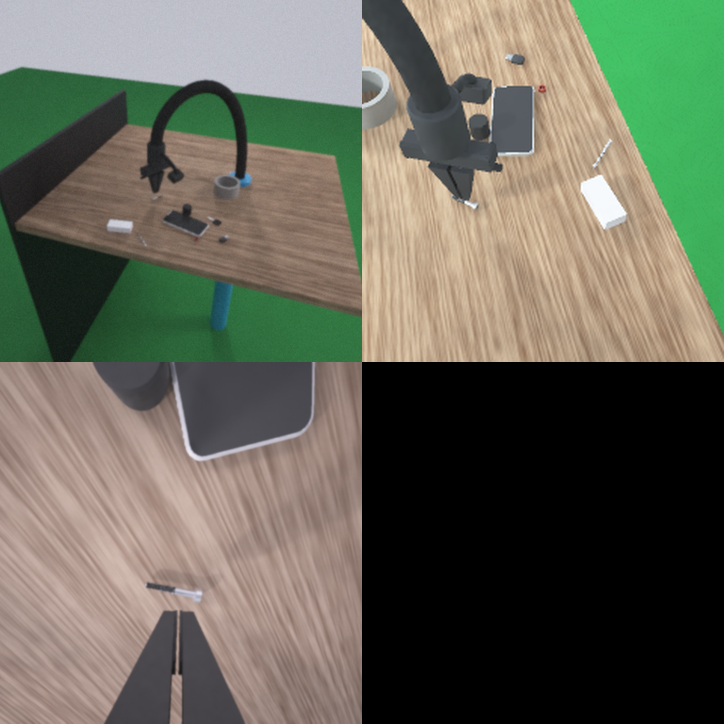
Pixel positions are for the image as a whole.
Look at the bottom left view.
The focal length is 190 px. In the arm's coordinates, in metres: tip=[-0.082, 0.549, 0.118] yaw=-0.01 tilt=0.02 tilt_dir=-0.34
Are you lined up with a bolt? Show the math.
Bolt: at (177, 591)
Spot straight below the gripper: (178, 591)
Offset right in the picture ~ 0.000 m
Offset up in the picture ~ 0.005 m
Picture right, in the arm's axes = (cos(yaw), sin(yaw)) = (cos(-0.01), sin(-0.01)) = (1.000, -0.010)
Picture up, in the arm's axes = (-sin(yaw), cos(yaw)) = (0.010, 1.000)
Move = offset right * picture right + offset up * picture up = 0.000 * (1.000, -0.010) + 0.005 * (0.010, 1.000) = (0.000, 0.005) m
New position = tip + move = (-0.082, 0.549) + (0.000, 0.005) = (-0.082, 0.554) m
Distance to move = sqrt(0.000**2 + 0.005**2) = 0.005 m
Lined up (within 0.02 m)? 0.005 < 0.02, so yes
